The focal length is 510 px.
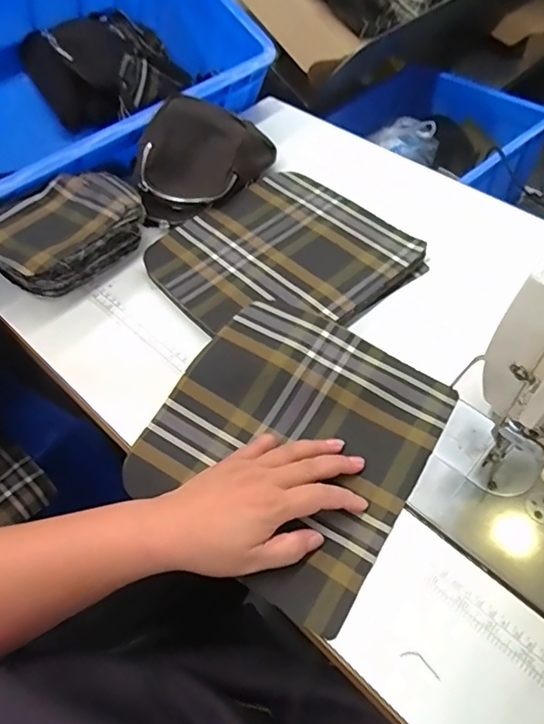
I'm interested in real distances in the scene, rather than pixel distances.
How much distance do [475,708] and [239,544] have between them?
189mm

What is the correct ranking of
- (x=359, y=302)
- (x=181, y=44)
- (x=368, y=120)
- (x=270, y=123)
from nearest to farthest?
1. (x=359, y=302)
2. (x=270, y=123)
3. (x=181, y=44)
4. (x=368, y=120)

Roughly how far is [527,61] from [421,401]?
1996mm

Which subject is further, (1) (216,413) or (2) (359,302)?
(2) (359,302)

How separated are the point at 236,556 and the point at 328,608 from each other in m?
0.078

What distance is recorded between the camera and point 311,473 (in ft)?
1.368

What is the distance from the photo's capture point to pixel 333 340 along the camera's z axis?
0.505m

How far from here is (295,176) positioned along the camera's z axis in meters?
0.672

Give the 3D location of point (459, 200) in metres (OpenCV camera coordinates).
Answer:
(0.301, -0.259, 0.822)

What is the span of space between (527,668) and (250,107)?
0.827 metres

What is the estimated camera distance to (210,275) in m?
0.565

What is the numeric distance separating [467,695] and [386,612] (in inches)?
2.74

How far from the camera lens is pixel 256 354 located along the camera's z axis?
19.37 inches

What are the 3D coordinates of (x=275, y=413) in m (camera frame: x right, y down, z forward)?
(0.003, 0.048, 0.473)

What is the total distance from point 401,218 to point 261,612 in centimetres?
61.4

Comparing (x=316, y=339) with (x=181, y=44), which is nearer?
(x=316, y=339)

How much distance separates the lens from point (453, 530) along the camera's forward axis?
1.361ft

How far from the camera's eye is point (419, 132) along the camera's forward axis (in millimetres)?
1120

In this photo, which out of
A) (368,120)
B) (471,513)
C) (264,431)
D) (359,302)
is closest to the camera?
(471,513)

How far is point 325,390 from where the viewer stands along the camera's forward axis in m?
0.479

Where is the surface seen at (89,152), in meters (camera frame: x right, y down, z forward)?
(-0.227, -0.261, 0.636)

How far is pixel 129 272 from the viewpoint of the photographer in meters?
0.601
